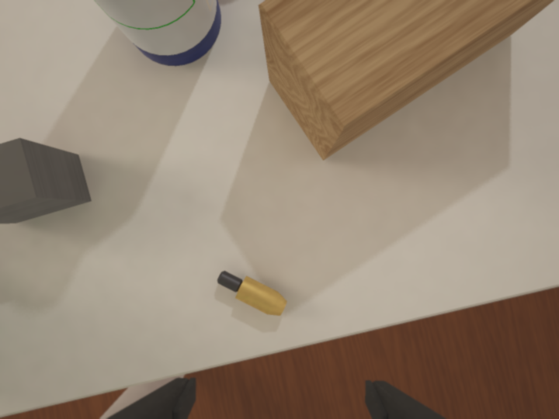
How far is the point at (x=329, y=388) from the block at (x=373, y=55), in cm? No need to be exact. 108
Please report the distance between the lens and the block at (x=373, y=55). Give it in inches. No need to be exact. 5
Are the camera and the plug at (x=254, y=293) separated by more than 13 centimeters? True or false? true
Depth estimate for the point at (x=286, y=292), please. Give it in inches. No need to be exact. 8
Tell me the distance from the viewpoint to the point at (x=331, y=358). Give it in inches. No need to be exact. 41
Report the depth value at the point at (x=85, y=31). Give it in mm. 217
